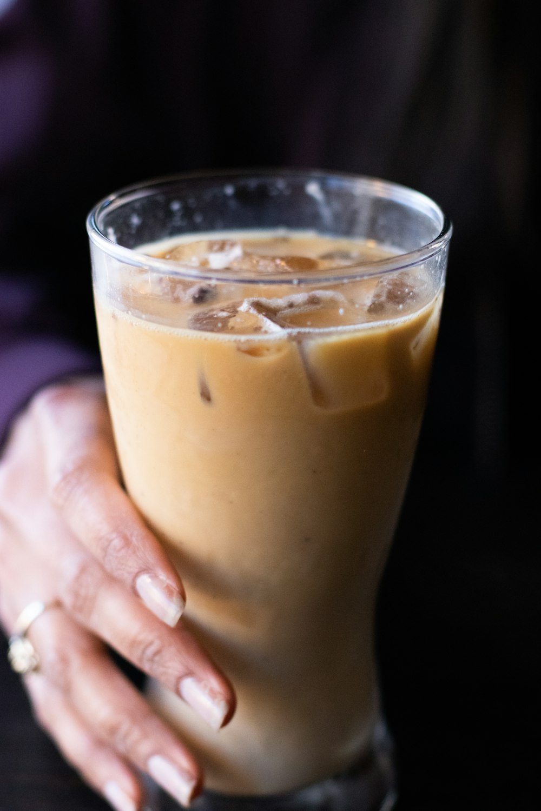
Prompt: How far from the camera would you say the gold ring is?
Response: I'd say 36.2 cm.

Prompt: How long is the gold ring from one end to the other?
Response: Approximately 2.0 cm.

